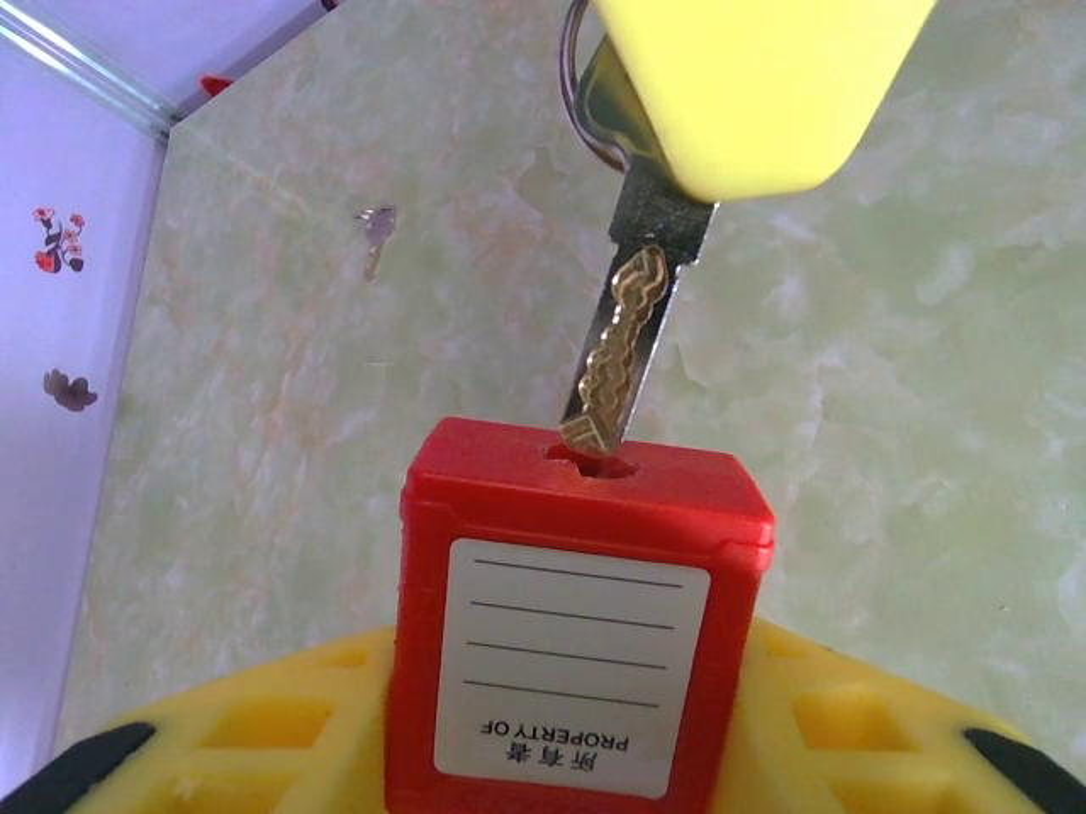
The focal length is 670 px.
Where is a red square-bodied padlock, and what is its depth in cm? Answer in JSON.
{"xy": [579, 606], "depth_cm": 6.9}
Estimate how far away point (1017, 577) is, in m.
0.211
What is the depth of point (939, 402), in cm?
23.7
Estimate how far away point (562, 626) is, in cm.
7.0
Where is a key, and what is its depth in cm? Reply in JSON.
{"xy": [657, 229], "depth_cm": 6.7}
